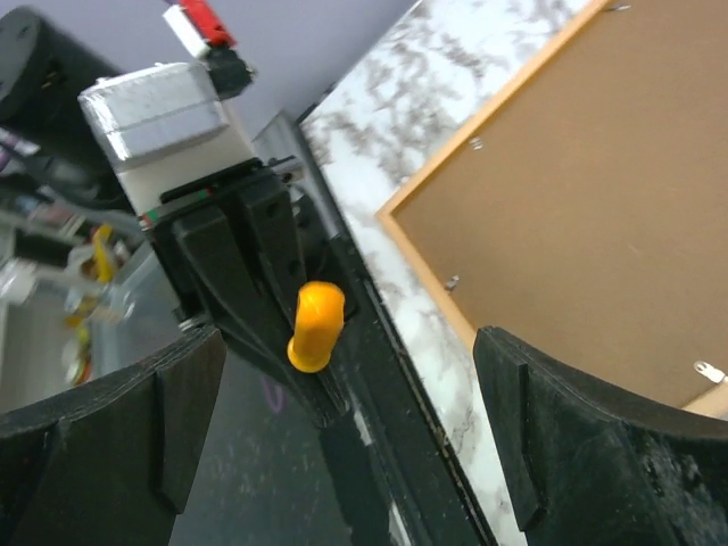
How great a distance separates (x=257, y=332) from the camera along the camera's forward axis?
21.2cm

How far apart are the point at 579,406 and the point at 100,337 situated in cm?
96.0

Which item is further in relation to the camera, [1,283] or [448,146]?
[1,283]

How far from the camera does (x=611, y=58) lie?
413 mm

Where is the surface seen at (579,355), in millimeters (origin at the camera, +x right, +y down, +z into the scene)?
(171, 64, 357)

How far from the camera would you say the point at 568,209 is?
0.397m

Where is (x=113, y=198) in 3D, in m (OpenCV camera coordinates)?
(-0.156, -0.047, 0.272)

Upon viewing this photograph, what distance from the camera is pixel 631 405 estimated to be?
0.257 feet

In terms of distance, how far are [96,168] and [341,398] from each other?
174 millimetres

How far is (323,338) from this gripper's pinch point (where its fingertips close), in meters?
0.013

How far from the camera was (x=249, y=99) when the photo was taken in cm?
68.3

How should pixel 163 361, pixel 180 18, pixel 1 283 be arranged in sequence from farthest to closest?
1. pixel 1 283
2. pixel 180 18
3. pixel 163 361

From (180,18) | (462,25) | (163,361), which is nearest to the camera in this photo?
(163,361)

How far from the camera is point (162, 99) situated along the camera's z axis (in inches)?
5.65

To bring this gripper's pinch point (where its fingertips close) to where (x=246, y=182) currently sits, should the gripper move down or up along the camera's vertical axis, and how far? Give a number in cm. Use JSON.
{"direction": "up", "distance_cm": 6.1}

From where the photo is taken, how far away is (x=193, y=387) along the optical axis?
0.120 meters

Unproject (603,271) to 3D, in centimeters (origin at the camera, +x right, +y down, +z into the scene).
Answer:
(19.4, -0.3, 36.5)

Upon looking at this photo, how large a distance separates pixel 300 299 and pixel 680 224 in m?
0.330

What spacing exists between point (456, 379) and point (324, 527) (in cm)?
20.5

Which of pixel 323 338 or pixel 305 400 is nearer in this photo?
pixel 323 338

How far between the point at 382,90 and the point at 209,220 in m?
0.467

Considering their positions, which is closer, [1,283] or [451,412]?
[451,412]

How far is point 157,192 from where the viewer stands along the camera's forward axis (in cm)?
18.9

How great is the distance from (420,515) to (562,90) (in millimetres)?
424

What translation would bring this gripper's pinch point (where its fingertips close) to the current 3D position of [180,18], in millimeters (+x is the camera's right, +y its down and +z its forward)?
(-59, -109, 4)

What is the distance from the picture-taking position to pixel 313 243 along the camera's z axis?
54.5cm

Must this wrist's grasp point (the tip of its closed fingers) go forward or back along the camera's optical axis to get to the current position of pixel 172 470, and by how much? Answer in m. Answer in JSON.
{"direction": "back", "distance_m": 0.042}
